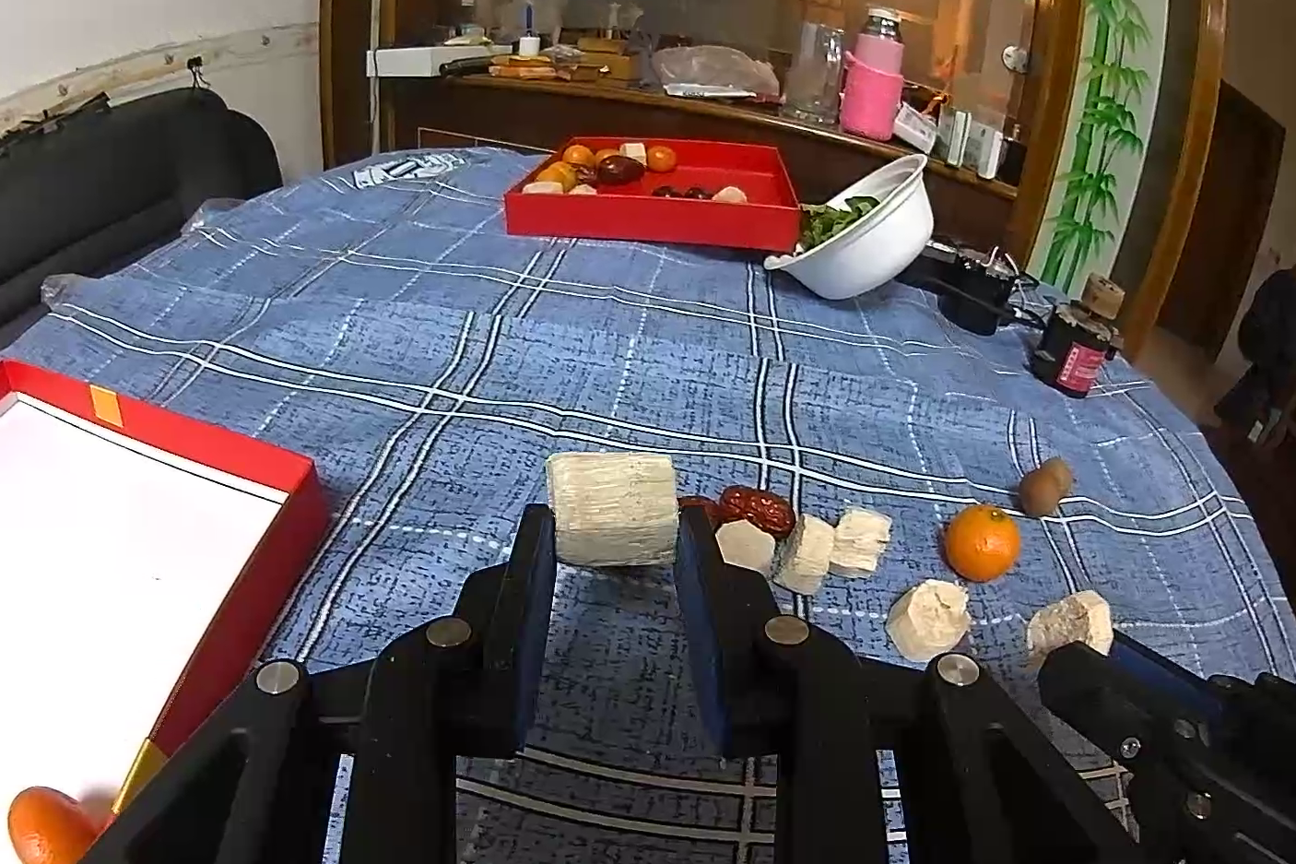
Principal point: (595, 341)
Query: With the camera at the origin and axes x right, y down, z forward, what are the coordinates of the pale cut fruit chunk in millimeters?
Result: [2, 27, 114]
